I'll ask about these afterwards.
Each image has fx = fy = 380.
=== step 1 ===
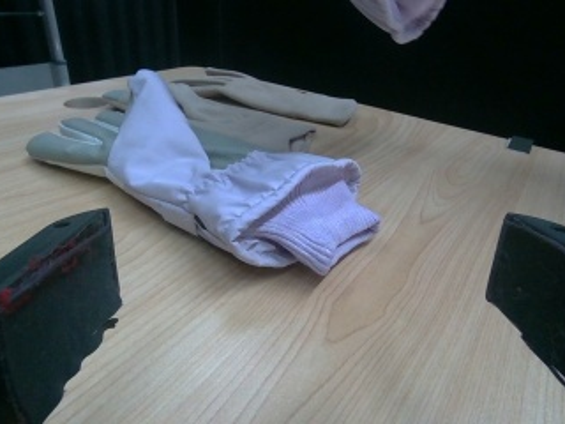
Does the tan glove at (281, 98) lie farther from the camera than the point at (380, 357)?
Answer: yep
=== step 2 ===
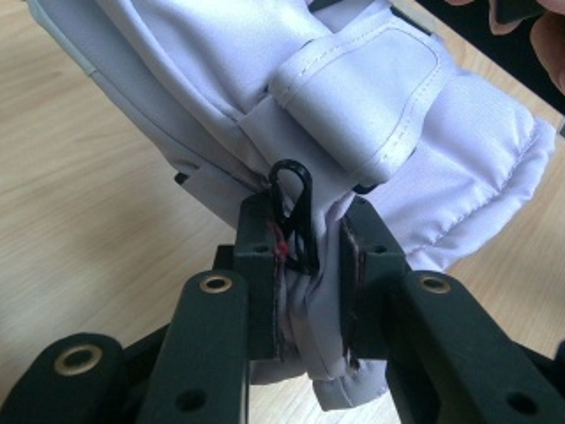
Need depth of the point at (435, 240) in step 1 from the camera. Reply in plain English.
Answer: As far as I can tell, the point at (435, 240) in step 1 is 9.4 in from the camera.
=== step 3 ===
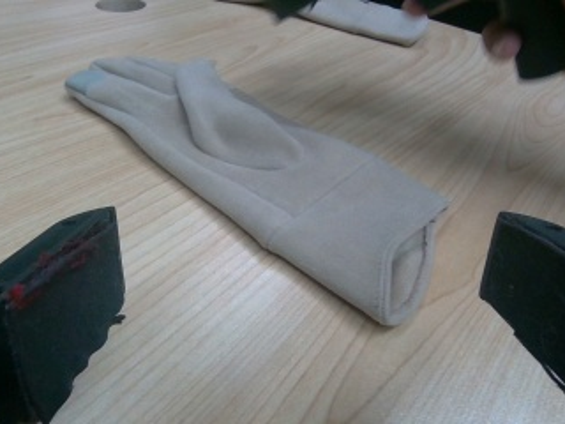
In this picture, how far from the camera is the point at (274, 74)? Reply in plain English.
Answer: The distance between the lens and the point at (274, 74) is 11.5 in.
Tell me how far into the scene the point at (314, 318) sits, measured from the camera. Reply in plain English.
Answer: From the lens, the point at (314, 318) is about 5.6 in away.
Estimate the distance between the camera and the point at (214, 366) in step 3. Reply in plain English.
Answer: Relative to the camera, the point at (214, 366) in step 3 sits at a depth of 4.9 in.
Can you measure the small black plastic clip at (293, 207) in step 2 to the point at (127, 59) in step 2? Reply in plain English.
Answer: A string stretched from the small black plastic clip at (293, 207) in step 2 to the point at (127, 59) in step 2 would measure 2.2 in.
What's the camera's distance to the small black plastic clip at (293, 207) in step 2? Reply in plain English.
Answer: As far as I can tell, the small black plastic clip at (293, 207) in step 2 is 3.6 in from the camera.
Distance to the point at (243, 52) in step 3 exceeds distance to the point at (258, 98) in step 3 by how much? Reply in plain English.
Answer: The point at (243, 52) in step 3 is more remote from the camera than the point at (258, 98) in step 3 by 2.3 in.
